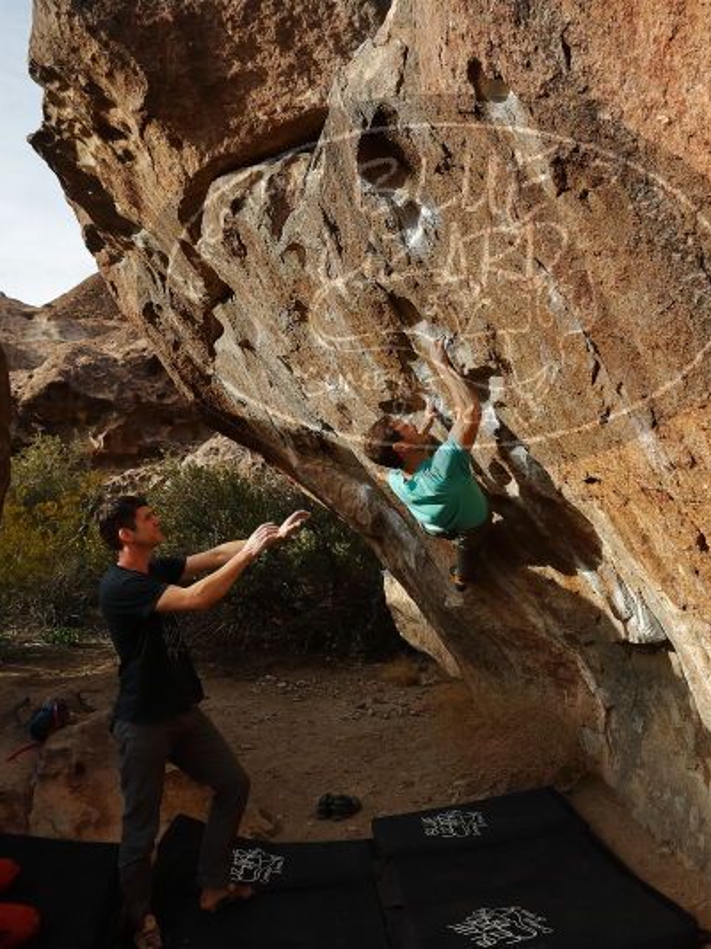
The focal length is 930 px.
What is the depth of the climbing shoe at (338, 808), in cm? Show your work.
Opposite edges: (315, 805), (362, 808)
Real span across the line of sight ≈ 23.9 cm
Span in pixels = √((362 − 315)² + (808 − 805)²) = 47 px
Depth = focal length × real span / span in pixels = 930 × 23.9 / 47 = 472.9 cm
